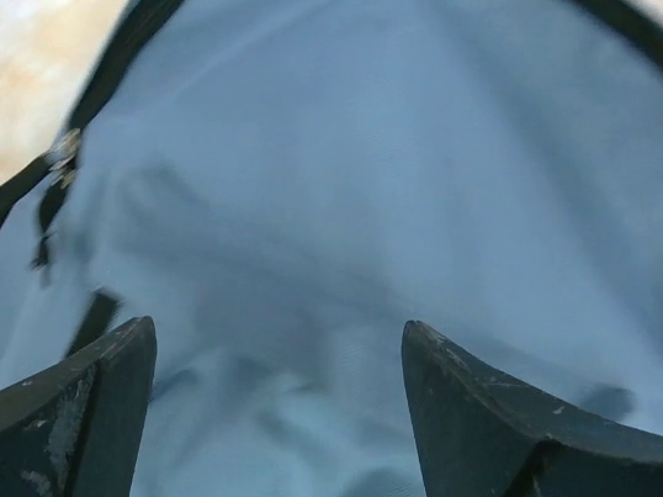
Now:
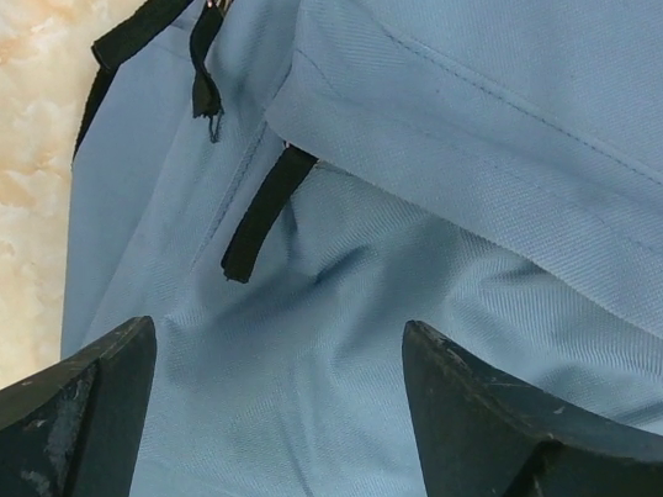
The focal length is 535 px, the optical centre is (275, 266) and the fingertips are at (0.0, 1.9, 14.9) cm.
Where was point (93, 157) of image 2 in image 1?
out of view
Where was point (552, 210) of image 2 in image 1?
[321, 332]
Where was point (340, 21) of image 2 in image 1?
[148, 191]
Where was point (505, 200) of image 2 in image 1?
[284, 326]
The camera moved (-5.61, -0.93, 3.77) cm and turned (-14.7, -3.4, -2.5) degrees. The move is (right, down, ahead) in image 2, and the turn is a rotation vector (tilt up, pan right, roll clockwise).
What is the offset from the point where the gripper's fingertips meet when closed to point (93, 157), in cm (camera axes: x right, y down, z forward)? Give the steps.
Same point in image 1: out of view, so can't triangulate
Depth by eye ≈ 21.8 cm
Right of the camera = (x − centre x) × depth ÷ focal length = (93 − 275) × 21.8 ÷ 535 = -7.4 cm
Down from the camera = (y − centre y) × depth ÷ focal length = (157 − 266) × 21.8 ÷ 535 = -4.4 cm
Offset = (right, down, depth) − fingertips = (-7.4, -4.4, 21.8) − (0.0, 1.9, 14.9) = (-7.4, -6.3, 6.9) cm
Between the fingers? no
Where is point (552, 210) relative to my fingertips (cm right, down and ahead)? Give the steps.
Same point in image 1: (321, 332)
Lens distortion: small
Corrected for the turn = (321, 332) rotated by (14.7, 3.4, 2.5) degrees = (353, 197)
Disparity in x = 353 − 552 = -199 px
Pixels from centre = 353 − 275 = 78 px
Depth = (focal length × move right − pixels from centre × move ahead) ÷ disparity = (535 × (-5.61) − 78 × 3.77) ÷ (-199) = (-3001.35 − 294.06) ÷ (-199) = -3295.41 ÷ (-199) = 16.6 cm
Right of the camera ≈ 8.8 cm
Down from the camera ≈ -1.7 cm
Offset = (right, down, depth) − fingertips = (8.8, -1.7, 16.6) − (0.0, 1.9, 14.9) = (8.8, -3.6, 1.7) cm
Between the fingers? no
